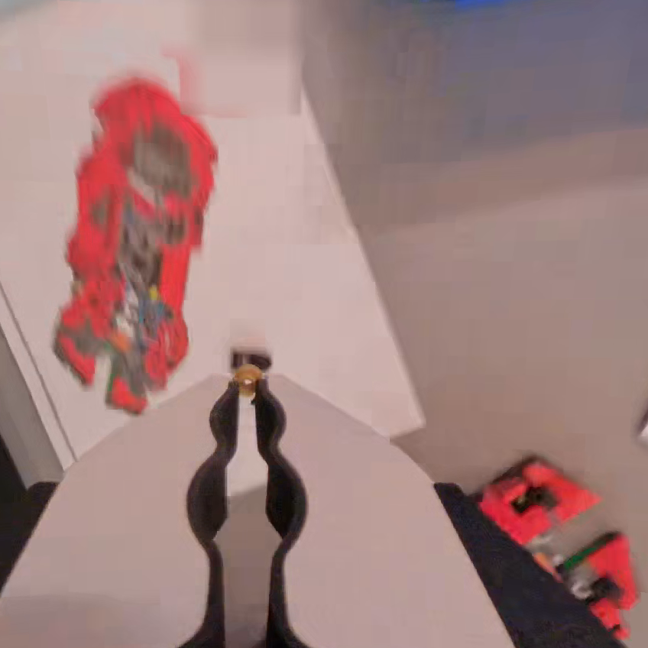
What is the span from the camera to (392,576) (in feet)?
0.248

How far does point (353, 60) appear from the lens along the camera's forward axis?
0.729ft

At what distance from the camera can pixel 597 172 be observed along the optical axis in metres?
0.227

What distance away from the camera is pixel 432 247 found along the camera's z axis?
22.1cm

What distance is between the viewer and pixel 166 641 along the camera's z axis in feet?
0.209

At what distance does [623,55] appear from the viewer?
0.229 meters
